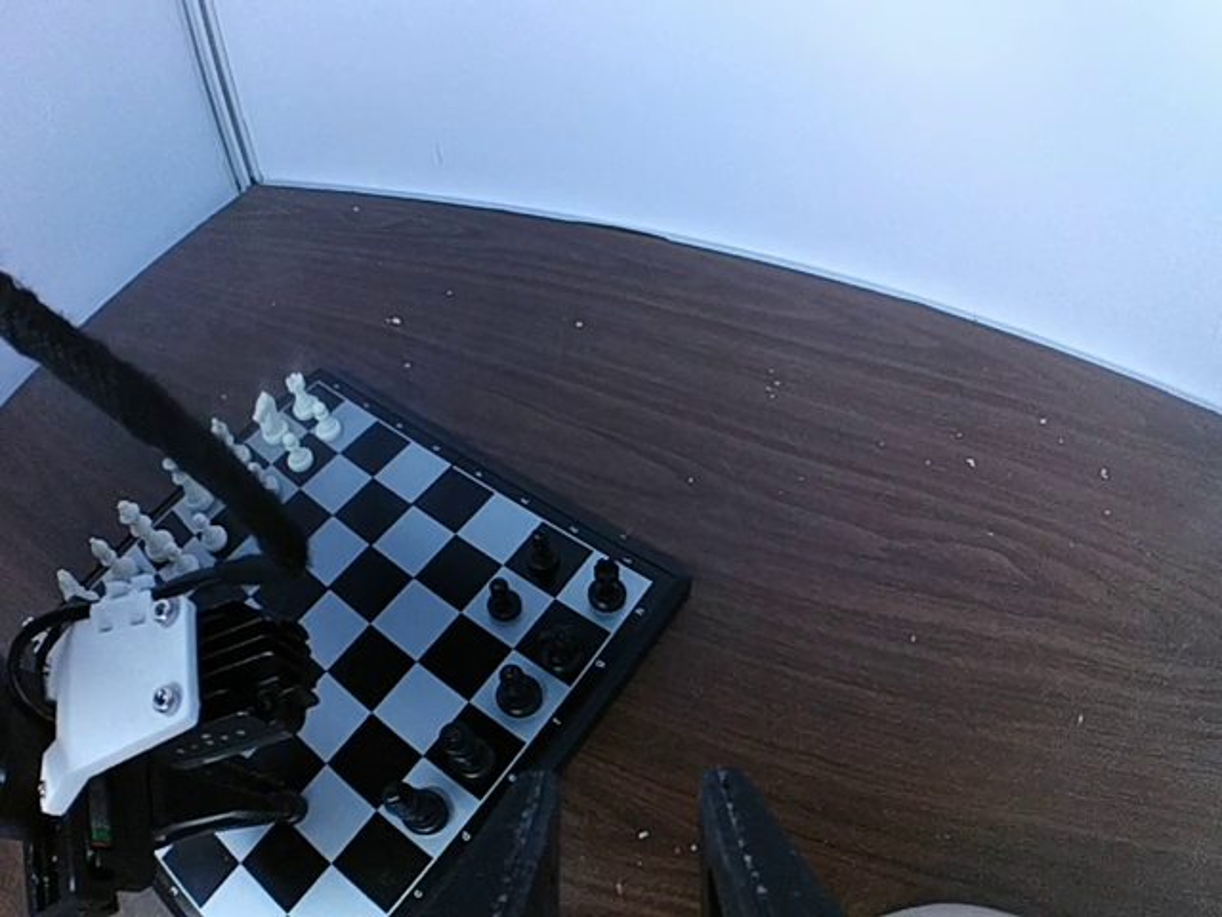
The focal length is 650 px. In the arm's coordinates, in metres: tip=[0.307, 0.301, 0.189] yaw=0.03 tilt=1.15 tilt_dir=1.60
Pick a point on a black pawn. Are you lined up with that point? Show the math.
Black pawn: pixel (520, 692)
Going straight down, the gripper lands at: (640, 883)
Offset right in the image: about -0.049 m
Offset up in the image: about 0.077 m
Image right, in the arm's axes = (cos(yaw), sin(yaw)) = (cos(0.03), sin(0.03)) = (1.000, 0.030)
Image up, in the arm's axes = (-sin(yaw), cos(yaw)) = (-0.030, 1.000)
Move = offset right * image right + offset up * image up = -0.049 * (1.000, 0.030) + 0.077 * (-0.030, 1.000) = (-0.051, 0.076) m
Goal = tip + move = (0.307, 0.301) + (-0.051, 0.076) = (0.256, 0.377) m
Length of the move = sqrt((-0.051)^2 + 0.076^2) = 0.092 m
Lined up (within 0.02 m)? 0.092 >= 0.02, so no
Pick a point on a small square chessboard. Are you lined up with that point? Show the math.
Small square chessboard: pixel (413, 520)
Going straight down, the gripper lands at: (640, 883)
Offset right in the image: about -0.113 m
Offset up in the image: about 0.171 m
Image right, in the arm's axes = (cos(yaw), sin(yaw)) = (cos(0.03), sin(0.03)) = (1.000, 0.030)
Image up, in the arm's axes = (-sin(yaw), cos(yaw)) = (-0.030, 1.000)
Move = offset right * image right + offset up * image up = -0.113 * (1.000, 0.030) + 0.171 * (-0.030, 1.000) = (-0.118, 0.168) m
Goal = tip + move = (0.307, 0.301) + (-0.118, 0.168) = (0.189, 0.469) m
Length of the move = sqrt((-0.118)^2 + 0.168^2) = 0.205 m
Lined up (within 0.02 m)? 0.205 >= 0.02, so no
